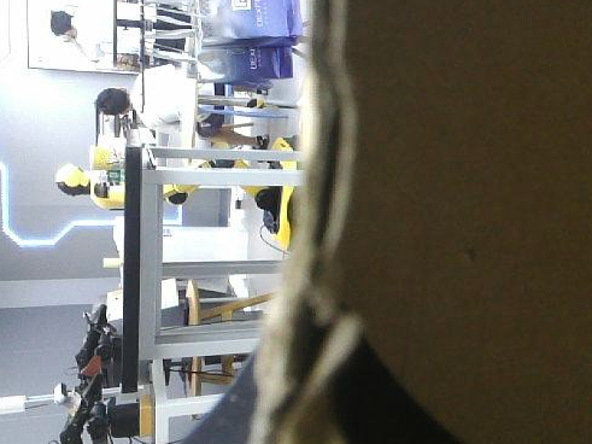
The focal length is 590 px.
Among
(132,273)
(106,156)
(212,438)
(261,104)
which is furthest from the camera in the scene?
(261,104)

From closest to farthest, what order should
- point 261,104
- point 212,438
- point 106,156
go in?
point 212,438 < point 106,156 < point 261,104

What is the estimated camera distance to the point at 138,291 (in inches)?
86.62

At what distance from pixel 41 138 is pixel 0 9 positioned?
3.098ft

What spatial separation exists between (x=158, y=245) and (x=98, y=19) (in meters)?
2.61

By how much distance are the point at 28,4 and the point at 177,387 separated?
2.84 meters

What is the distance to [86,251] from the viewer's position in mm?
5275

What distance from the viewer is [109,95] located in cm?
454.2

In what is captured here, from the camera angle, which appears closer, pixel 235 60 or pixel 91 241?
pixel 235 60

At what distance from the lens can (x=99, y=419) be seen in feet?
7.36

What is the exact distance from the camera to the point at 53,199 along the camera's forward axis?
15.602ft

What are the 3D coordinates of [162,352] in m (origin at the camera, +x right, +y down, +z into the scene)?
(-0.504, 0.492, 2.295)

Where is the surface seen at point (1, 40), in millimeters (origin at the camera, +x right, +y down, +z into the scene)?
(-2045, -1267, 4160)

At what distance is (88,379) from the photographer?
2375mm

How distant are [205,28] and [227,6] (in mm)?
124

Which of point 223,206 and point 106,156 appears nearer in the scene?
point 106,156

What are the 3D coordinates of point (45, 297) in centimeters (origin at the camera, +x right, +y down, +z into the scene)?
(-210.6, 63.0, 512.4)

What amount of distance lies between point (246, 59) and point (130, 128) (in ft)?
7.38

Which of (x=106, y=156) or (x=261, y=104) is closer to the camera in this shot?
(x=106, y=156)

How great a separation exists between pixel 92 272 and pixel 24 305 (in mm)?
585

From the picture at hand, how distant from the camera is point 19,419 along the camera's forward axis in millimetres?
4135

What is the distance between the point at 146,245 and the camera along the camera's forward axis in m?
2.19

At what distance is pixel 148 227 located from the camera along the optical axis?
7.148 feet
